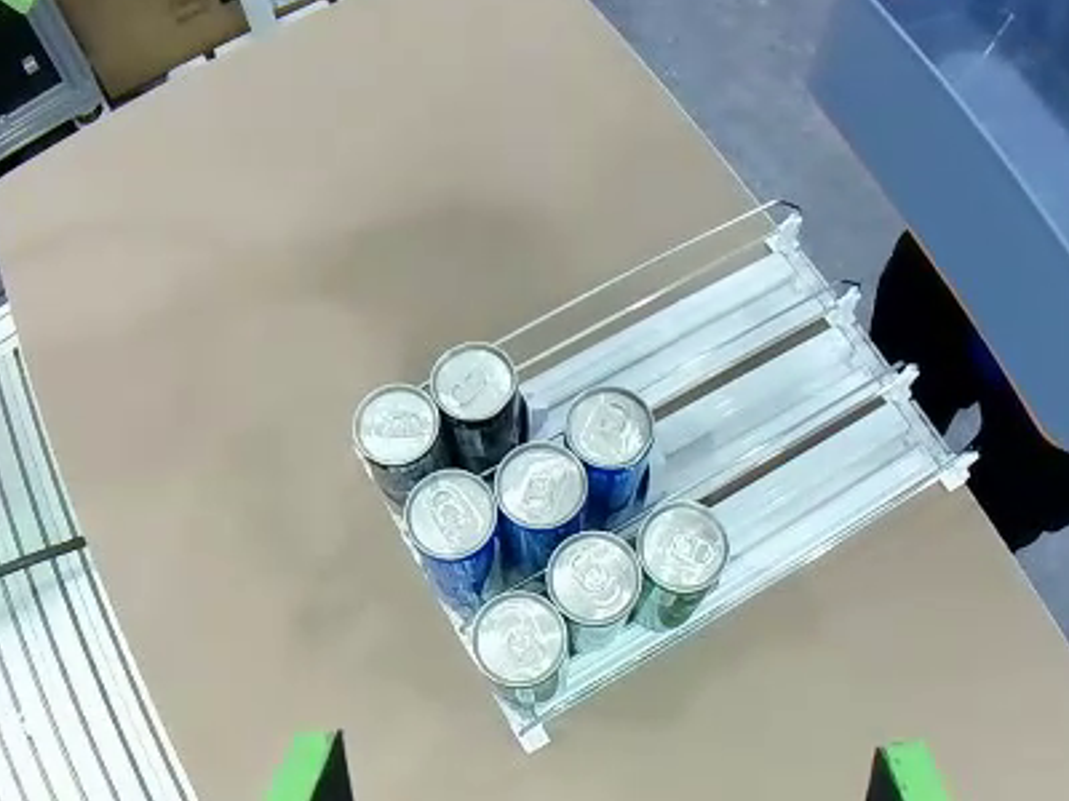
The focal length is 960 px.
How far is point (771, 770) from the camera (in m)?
0.62
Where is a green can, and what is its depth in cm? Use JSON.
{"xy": [685, 543], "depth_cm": 52.4}
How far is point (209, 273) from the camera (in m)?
0.73
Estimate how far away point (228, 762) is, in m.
0.61
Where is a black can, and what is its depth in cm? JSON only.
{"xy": [477, 391], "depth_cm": 56.6}
